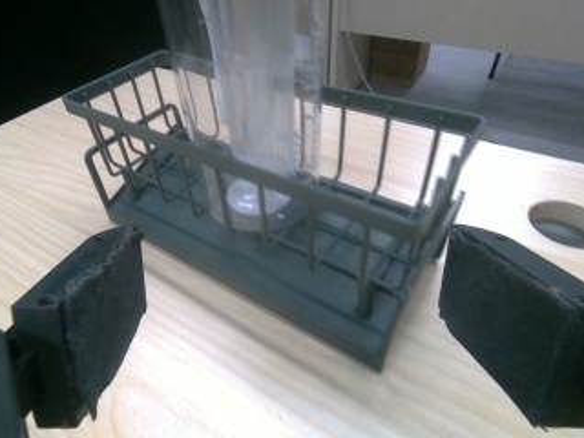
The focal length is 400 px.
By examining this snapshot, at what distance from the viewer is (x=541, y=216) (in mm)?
315

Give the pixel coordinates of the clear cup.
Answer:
(254,90)

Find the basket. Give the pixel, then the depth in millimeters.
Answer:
[327, 274], 235 millimeters

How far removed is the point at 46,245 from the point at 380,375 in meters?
0.253

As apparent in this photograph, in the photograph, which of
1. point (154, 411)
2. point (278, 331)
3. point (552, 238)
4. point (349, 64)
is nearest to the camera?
point (154, 411)

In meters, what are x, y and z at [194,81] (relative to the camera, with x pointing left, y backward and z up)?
(0.044, -0.176, 0.062)

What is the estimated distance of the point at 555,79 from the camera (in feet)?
6.242

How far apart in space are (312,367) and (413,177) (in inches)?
7.54

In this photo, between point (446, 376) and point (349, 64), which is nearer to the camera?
point (446, 376)

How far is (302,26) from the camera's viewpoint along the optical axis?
166 mm

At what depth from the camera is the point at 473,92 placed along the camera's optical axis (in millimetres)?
1831

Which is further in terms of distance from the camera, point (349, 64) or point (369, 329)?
point (349, 64)

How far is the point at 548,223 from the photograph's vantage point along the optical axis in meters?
0.308

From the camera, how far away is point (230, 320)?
0.784ft

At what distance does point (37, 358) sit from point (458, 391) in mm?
205

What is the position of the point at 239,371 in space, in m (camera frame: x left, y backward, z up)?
(0.029, -0.215, -0.083)

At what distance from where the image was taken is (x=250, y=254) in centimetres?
25.2

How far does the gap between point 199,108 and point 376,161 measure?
0.214m

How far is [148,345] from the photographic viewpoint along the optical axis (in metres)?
0.226
